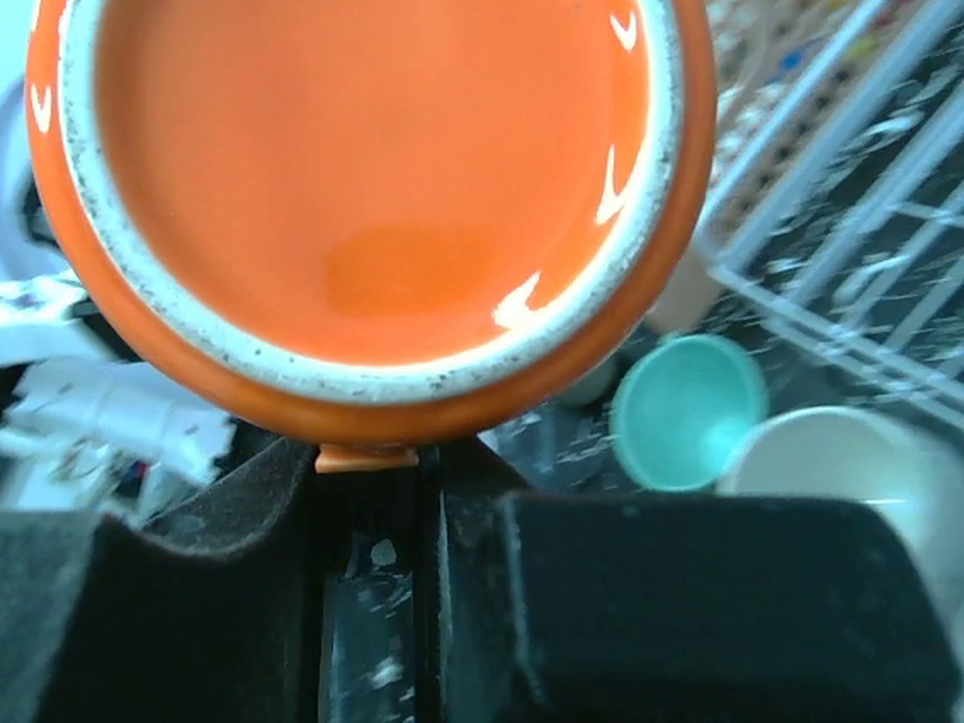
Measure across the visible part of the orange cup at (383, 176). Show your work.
Real span ~ 8.2 cm
Edges: (38, 176), (706, 176)
Apparent span = 706 - 38 = 668 px
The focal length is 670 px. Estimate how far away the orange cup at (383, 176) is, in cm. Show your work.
Distance from the camera = focal length * real span / apparent span = 670 * 8.2 / 668 = 8.2 cm
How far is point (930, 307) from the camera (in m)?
0.348
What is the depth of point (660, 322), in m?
0.455
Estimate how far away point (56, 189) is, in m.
0.079
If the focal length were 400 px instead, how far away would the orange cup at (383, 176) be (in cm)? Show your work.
Distance from the camera = focal length * real span / apparent span = 400 * 8.2 / 668 = 4.9 cm
